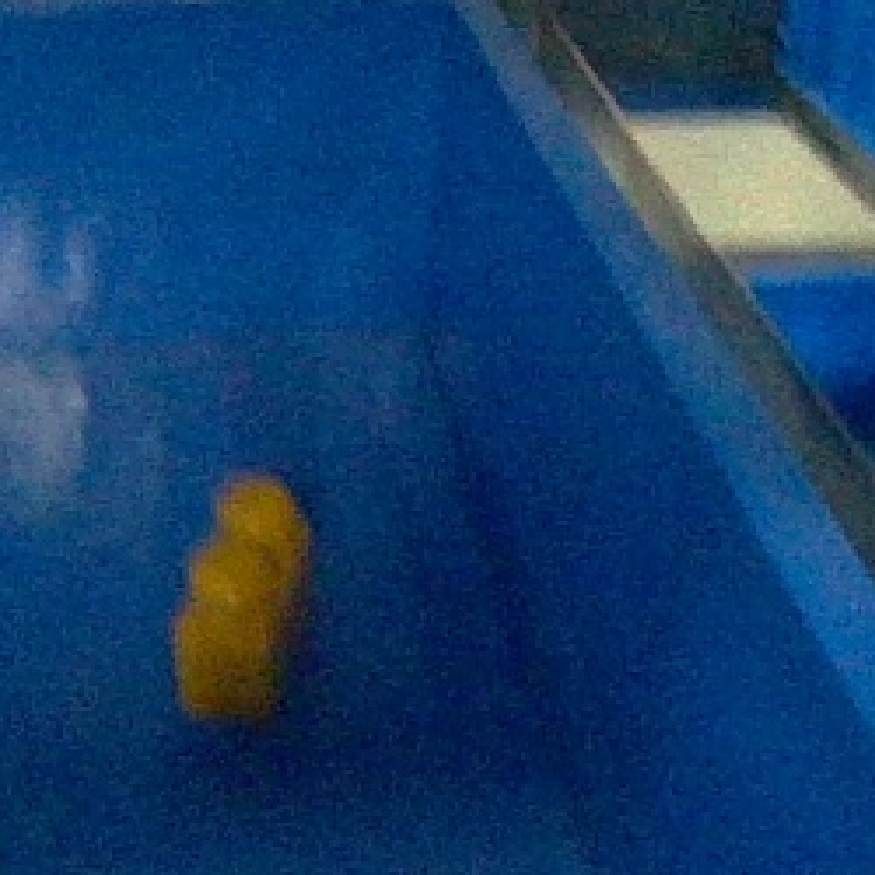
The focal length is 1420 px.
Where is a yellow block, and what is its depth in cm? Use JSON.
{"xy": [239, 596], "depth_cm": 44.0}
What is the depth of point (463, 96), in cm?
56.7
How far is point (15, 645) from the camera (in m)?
0.494
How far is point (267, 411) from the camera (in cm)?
60.9
